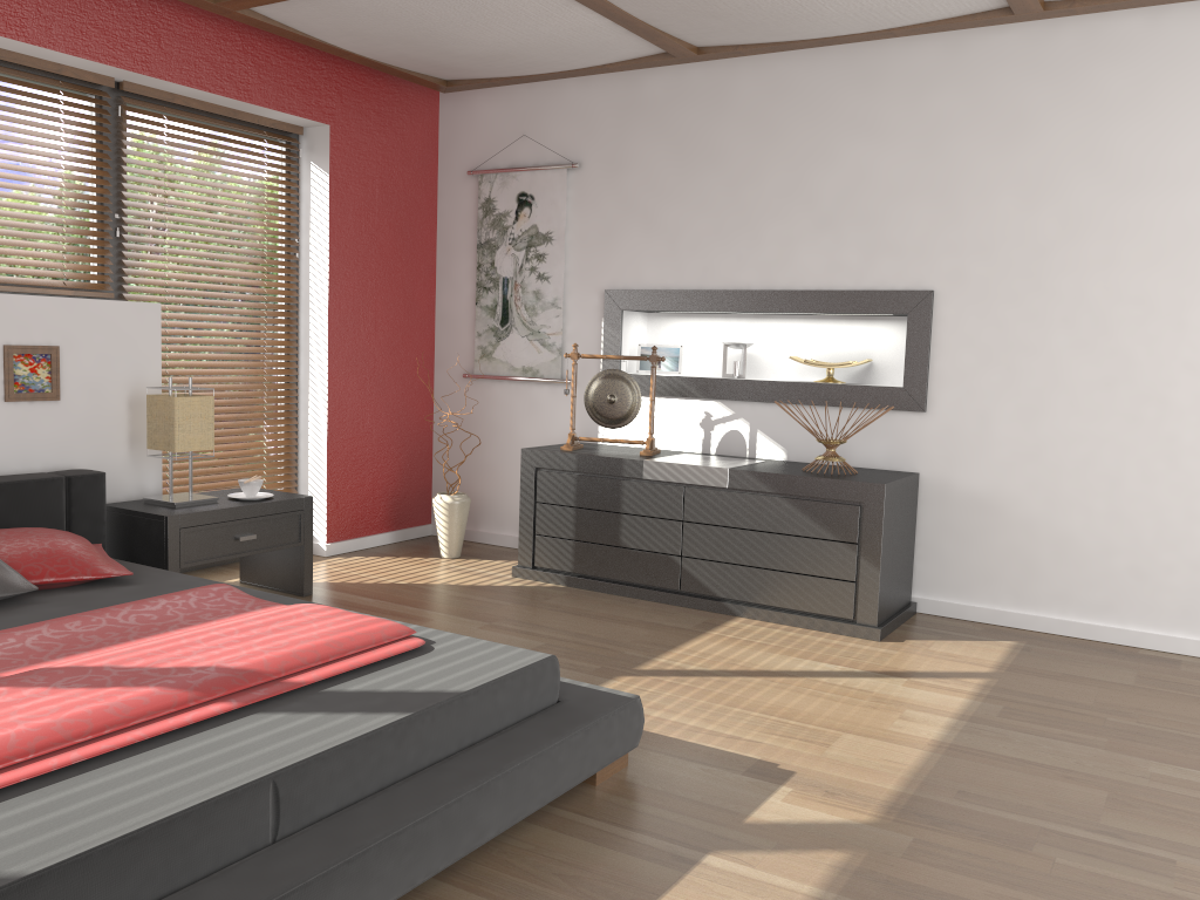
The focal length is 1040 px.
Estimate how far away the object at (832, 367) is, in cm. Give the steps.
Edges: (789, 356), (871, 360)
True span ≈ 37.5 cm
Apparent span = √((871 − 789)² + (360 − 356)²) = 82 px
Depth = focal length × true span / apparent span = 1040 × 37.5 / 82 = 475.6 cm
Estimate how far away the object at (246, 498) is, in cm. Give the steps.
Edges: (227, 497), (273, 495)
True span ≈ 18.9 cm
Apparent span = √((273 − 227)² + (497 − 495)²) = 46 px
Depth = focal length × true span / apparent span = 1040 × 18.9 / 46 = 427.3 cm
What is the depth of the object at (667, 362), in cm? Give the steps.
Edges: (639, 362), (680, 362)
True span ≈ 20.4 cm
Apparent span = 680 − 639 = 41 px
Depth = focal length × true span / apparent span = 1040 × 20.4 / 41 = 517.5 cm
